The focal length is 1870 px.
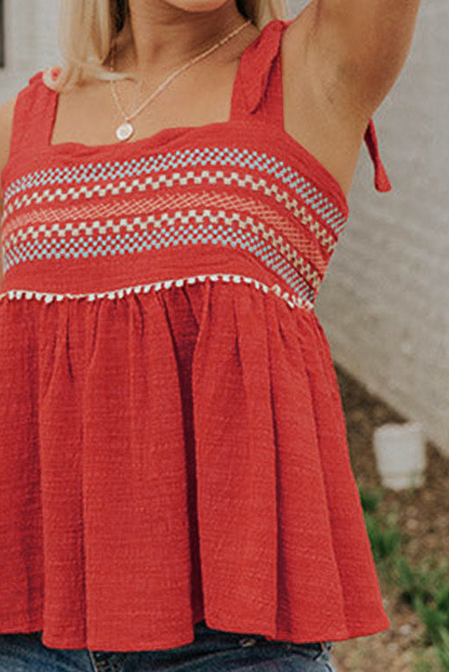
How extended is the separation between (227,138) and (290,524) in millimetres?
373

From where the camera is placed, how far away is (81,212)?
1796mm

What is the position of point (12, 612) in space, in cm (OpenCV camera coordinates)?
(-20, 27, 179)

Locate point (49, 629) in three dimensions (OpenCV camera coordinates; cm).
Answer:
(-17, 28, 175)

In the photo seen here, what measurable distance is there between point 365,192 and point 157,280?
23.5 ft

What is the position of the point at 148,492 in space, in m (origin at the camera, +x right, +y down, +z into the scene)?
(-0.07, 0.15, 1.74)

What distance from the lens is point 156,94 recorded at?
6.15 feet

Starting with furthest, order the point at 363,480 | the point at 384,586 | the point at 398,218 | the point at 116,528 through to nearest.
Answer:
the point at 398,218
the point at 363,480
the point at 384,586
the point at 116,528

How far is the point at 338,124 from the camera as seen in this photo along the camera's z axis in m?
1.82

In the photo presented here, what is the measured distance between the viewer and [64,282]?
5.88 feet

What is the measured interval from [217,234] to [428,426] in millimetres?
5777

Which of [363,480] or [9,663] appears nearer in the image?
[9,663]

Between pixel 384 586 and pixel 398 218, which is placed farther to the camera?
pixel 398 218

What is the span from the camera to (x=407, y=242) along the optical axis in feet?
25.7

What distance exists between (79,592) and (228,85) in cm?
52

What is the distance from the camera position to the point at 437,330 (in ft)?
24.0

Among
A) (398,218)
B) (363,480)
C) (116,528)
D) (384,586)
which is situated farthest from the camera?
(398,218)

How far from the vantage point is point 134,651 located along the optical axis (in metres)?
1.73

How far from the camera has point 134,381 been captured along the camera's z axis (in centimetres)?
174

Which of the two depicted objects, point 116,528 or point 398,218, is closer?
point 116,528

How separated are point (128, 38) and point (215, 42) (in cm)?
12

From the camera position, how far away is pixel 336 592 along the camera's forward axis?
1.72 meters

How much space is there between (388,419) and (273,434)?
6.29 metres
